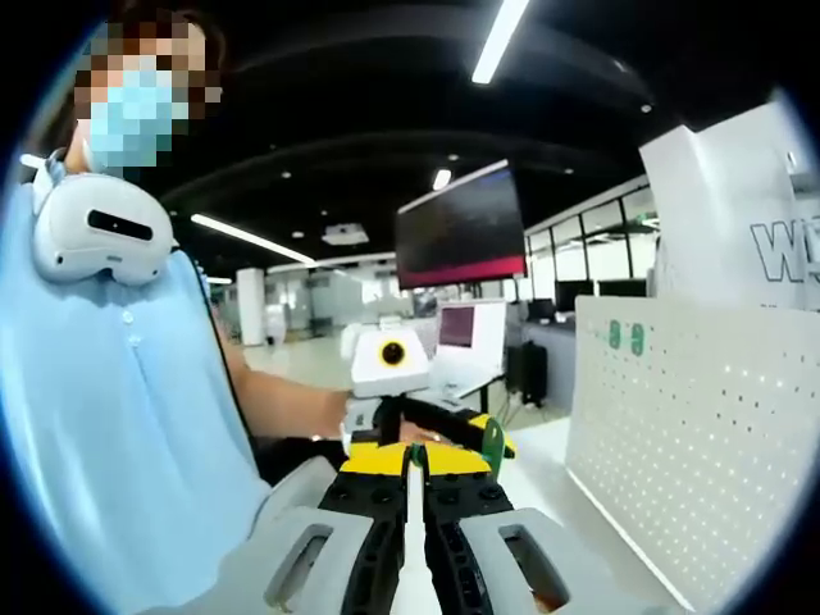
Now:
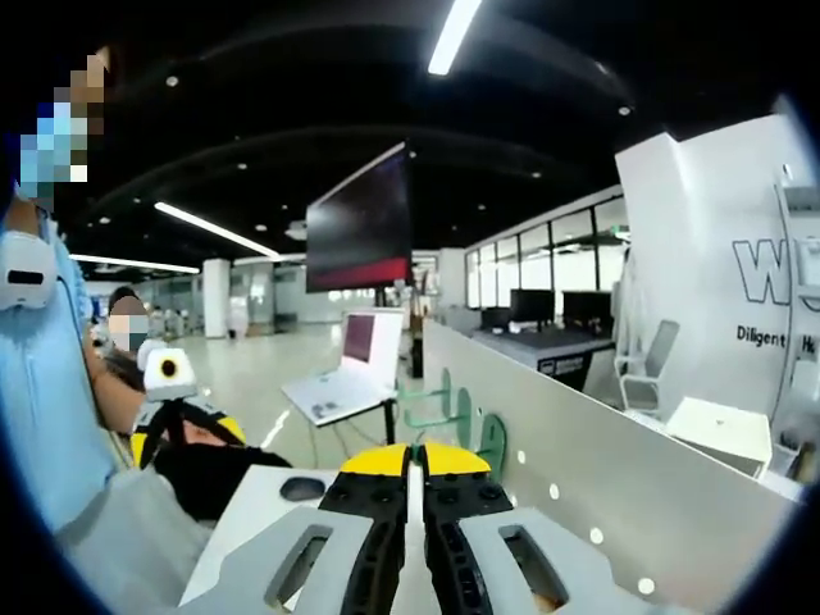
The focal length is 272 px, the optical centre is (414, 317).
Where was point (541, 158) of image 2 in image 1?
[573, 155]
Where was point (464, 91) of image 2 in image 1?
[504, 98]
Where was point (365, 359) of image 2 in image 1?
[467, 345]
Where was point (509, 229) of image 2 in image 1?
[540, 223]
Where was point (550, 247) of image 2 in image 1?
[582, 238]
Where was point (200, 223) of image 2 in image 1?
[237, 233]
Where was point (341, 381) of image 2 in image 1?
[440, 367]
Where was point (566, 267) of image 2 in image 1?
[600, 257]
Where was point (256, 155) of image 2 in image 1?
[300, 164]
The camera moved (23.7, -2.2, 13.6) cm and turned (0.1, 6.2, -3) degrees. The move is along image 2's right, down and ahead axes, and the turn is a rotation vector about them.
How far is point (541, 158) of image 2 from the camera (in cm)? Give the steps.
Match in image 1: (573, 155)
Lens distortion: too large to triangulate
Depth by eye ≈ 235.6 cm
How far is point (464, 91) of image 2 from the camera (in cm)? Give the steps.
Match in image 1: (504, 98)
Lens distortion: too large to triangulate
Depth by eye ≈ 152.7 cm
